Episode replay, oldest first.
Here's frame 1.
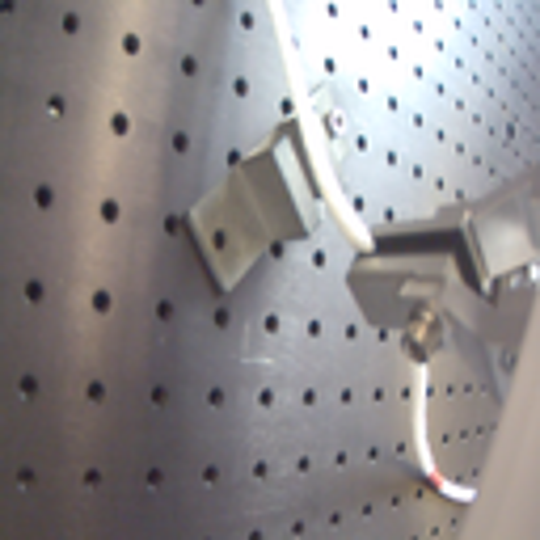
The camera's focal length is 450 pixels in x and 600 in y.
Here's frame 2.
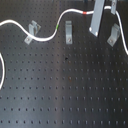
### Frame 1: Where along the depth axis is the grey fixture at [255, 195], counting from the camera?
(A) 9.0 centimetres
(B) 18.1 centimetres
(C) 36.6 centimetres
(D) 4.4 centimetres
B

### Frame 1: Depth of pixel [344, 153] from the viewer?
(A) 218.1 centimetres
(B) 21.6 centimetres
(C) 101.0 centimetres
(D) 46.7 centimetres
B

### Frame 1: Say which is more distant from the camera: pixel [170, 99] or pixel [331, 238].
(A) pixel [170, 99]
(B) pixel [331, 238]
B

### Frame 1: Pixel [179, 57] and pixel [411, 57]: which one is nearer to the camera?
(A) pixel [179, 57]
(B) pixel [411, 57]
A

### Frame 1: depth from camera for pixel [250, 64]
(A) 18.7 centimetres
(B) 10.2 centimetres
A

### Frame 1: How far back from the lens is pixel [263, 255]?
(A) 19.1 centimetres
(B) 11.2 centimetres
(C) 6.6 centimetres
A

